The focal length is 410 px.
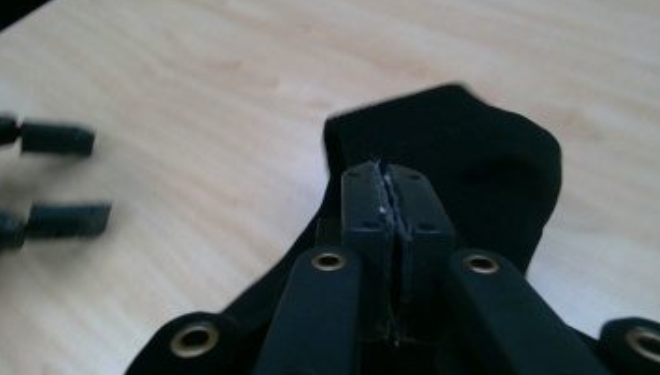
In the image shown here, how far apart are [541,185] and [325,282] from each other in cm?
17.2

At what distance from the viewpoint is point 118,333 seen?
0.222 metres

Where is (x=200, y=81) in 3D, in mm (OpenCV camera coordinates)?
(-102, -84, 323)

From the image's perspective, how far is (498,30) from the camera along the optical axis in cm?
30.4

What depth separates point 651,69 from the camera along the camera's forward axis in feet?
0.859

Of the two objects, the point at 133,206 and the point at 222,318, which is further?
the point at 133,206

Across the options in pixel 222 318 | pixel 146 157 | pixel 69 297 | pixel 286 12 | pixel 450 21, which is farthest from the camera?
pixel 286 12

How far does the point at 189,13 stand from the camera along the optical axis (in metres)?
0.376

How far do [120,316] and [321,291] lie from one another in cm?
20.4

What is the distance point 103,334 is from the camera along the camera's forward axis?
223 millimetres

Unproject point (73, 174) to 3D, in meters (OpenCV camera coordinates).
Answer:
(-0.179, -0.009, 0.290)

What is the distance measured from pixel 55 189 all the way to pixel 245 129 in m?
0.136

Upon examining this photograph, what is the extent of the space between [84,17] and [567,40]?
43.0 cm

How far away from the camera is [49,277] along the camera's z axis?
0.248m

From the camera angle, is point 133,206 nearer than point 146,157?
Yes

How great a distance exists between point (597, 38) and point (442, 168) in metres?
0.186

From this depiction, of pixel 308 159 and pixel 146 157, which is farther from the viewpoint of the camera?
pixel 146 157

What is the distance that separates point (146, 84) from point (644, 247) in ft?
1.161

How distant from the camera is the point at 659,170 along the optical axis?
0.728 feet

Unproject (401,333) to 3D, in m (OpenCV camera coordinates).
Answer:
(0.015, 0.030, 0.084)

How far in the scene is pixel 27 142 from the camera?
0.883 ft

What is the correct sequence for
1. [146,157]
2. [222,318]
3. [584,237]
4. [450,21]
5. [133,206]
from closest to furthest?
1. [222,318]
2. [584,237]
3. [133,206]
4. [146,157]
5. [450,21]

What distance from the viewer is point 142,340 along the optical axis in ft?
0.713
